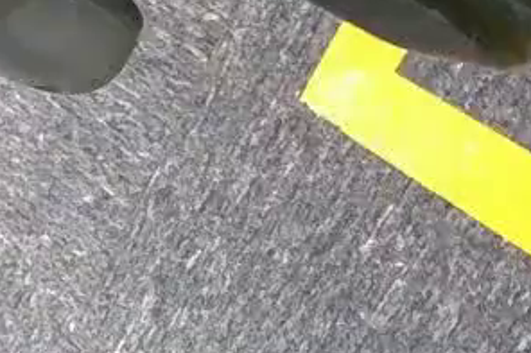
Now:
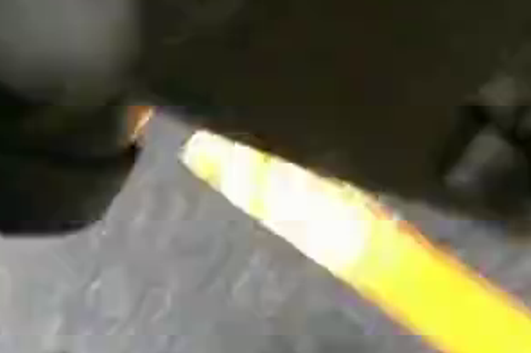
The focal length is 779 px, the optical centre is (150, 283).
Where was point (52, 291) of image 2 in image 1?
[143, 266]
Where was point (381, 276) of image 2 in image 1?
out of view
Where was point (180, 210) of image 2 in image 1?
[296, 164]
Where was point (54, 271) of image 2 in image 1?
[144, 246]
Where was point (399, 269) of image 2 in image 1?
out of view
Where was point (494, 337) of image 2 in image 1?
out of view
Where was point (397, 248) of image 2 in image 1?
out of view
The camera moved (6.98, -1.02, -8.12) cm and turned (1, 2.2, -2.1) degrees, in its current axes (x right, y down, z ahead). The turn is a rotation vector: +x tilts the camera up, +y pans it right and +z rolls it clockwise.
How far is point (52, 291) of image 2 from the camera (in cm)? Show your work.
Match in image 1: (143, 266)
Lens distortion: small
With the camera's turn undone = (143, 266) rotated by (-1, -2.2, 2.1) degrees = (113, 279)
Parallax in x = 113 - 52 = 61 px
Pixels from centre = 113 - 150 = -37 px
Depth = (focal length * move right - pixels from centre * move ahead) / parallax = (779 * 6.98 - (-37) * (-8.12)) / 61 = (5437.42 - 300.44) / 61 = 5136.98 / 61 = 84.2 cm
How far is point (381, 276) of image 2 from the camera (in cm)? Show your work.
Match in image 1: out of view, so can't triangulate
Depth by eye ~ 64.9 cm
